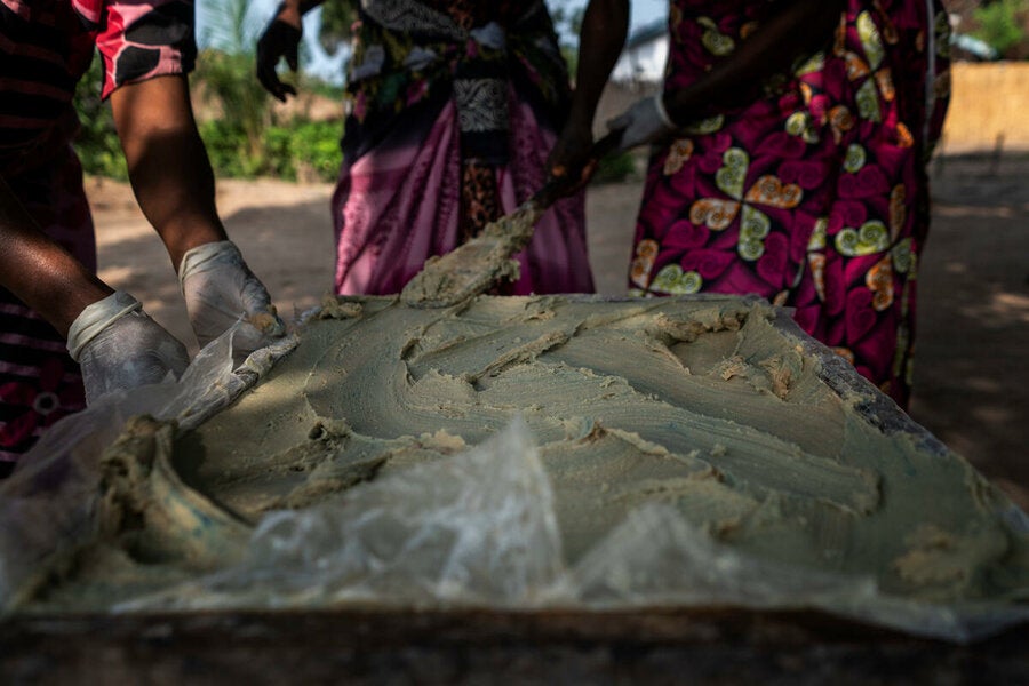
Q: camera to the latex glove @ x=122, y=347 distance pls
Measure in m. Use a full sentence.
A: The z-distance from the camera to the latex glove @ x=122, y=347 is 1.35 m.
